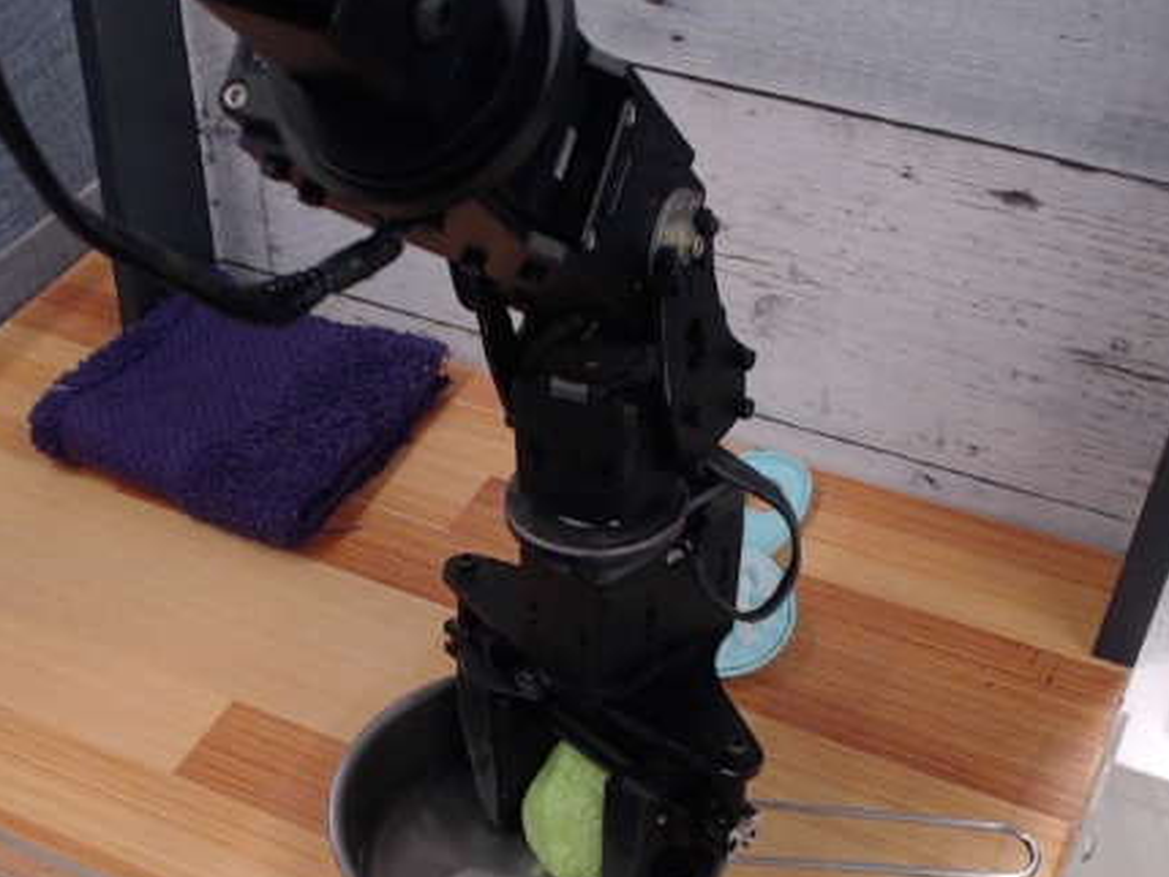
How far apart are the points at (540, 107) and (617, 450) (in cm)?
10.5
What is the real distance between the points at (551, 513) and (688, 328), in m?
0.05
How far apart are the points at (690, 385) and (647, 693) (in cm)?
7.8
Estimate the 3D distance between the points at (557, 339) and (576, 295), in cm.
4.2
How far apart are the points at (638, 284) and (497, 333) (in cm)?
4.4
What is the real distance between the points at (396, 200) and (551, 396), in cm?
9.4
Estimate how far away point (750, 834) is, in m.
0.38
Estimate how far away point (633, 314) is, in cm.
31.2
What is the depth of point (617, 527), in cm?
35.0
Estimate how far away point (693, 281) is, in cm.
31.9
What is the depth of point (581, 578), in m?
0.36
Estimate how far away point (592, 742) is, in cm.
39.8
